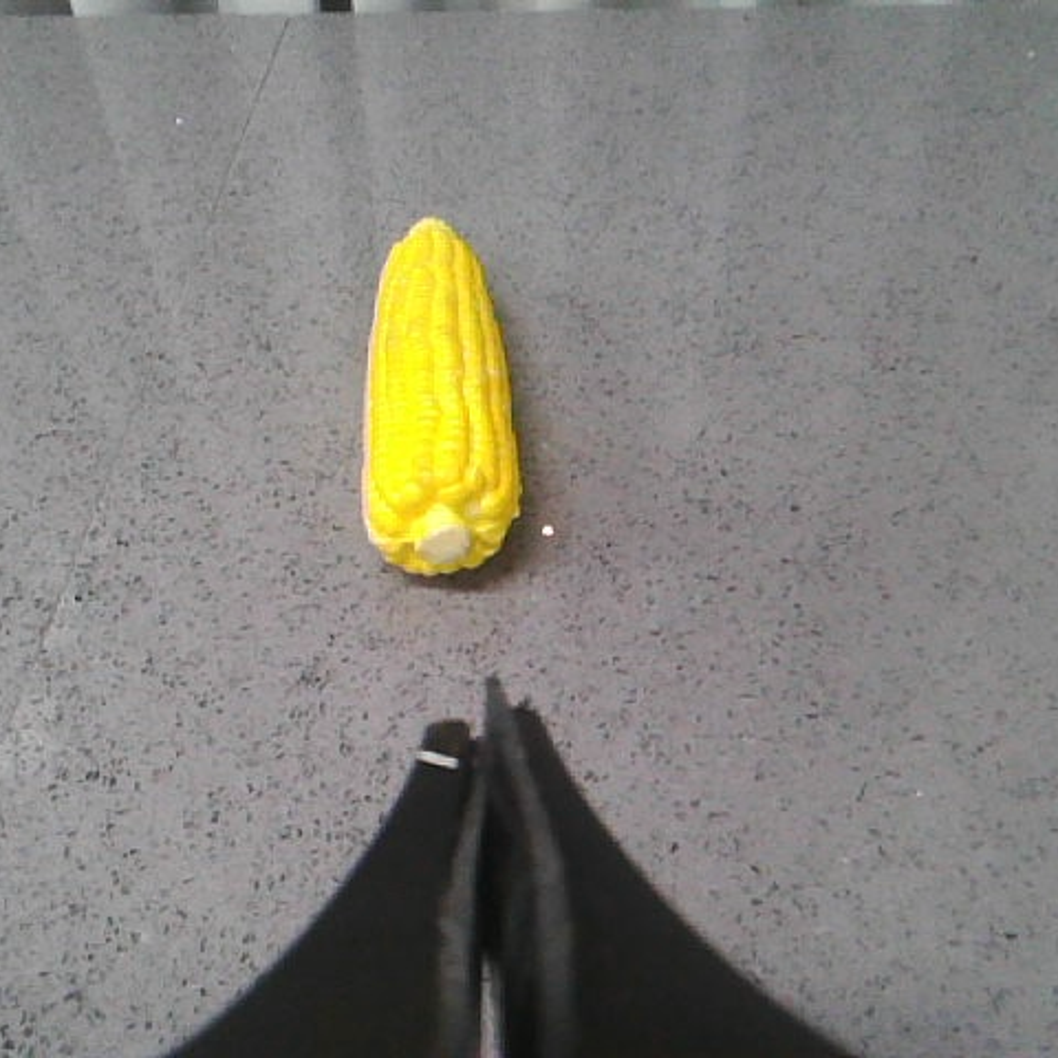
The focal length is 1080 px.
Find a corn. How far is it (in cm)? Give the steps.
Pixel: (439, 439)
Edge pixels: (366, 396), (508, 396)
Span in pixels = 508 − 366 = 142 px
Physical span ≈ 4.6 cm
Distance = focal length × physical span / span in pixels = 1080 × 4.6 / 142 = 35.0 cm
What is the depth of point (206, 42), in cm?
63.6
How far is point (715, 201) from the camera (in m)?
0.500
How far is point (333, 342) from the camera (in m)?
0.434
